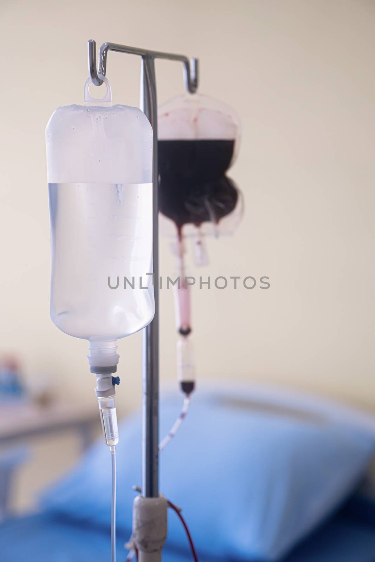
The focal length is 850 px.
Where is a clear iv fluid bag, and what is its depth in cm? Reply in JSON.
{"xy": [99, 220], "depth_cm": 87.1}
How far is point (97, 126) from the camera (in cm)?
88.9
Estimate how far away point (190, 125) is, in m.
1.033
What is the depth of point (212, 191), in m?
1.053
